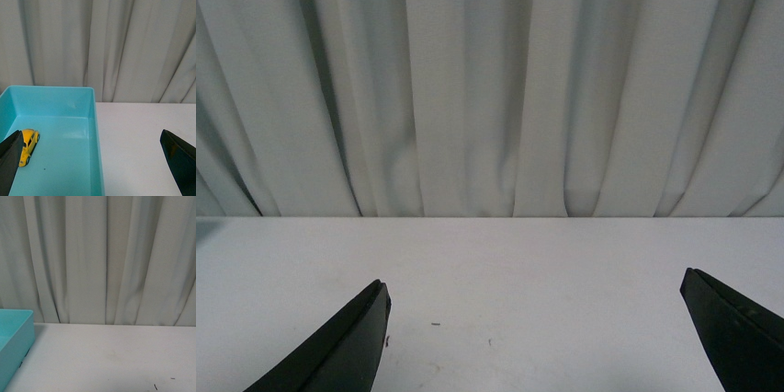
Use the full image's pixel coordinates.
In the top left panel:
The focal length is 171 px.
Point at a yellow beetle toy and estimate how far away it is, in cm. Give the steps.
Location: (28, 145)
Endpoints: (28, 163), (31, 129)
Span in the image = sqrt((31 - 28)^2 + (163 - 129)^2) = 34 px
Real span: about 7.3 cm
Depth = focal length * real span / span in the image = 171 * 7.3 / 34 = 36.7 cm
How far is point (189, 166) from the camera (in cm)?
7.8
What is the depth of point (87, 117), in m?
0.487
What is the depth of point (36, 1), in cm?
40.8
